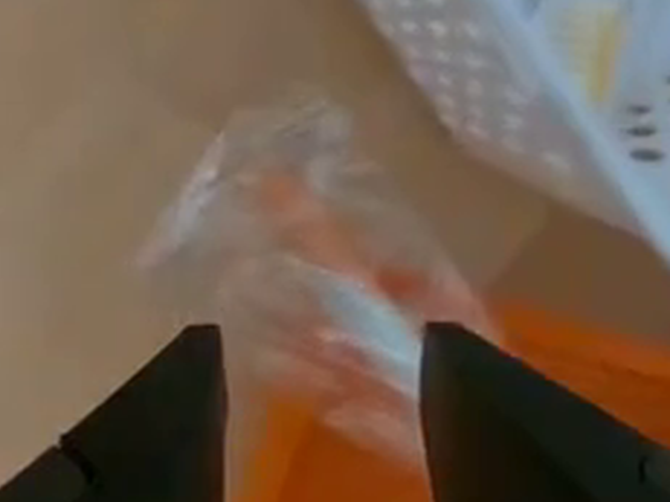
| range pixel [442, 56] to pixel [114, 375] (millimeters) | 90 |
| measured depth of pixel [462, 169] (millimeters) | 199 |
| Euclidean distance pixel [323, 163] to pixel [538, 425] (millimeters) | 114 |
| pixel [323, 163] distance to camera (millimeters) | 190 |
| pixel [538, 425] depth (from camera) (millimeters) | 82 |
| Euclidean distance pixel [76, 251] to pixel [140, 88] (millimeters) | 34 |
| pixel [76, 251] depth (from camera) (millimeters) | 182 |
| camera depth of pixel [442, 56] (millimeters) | 159 |
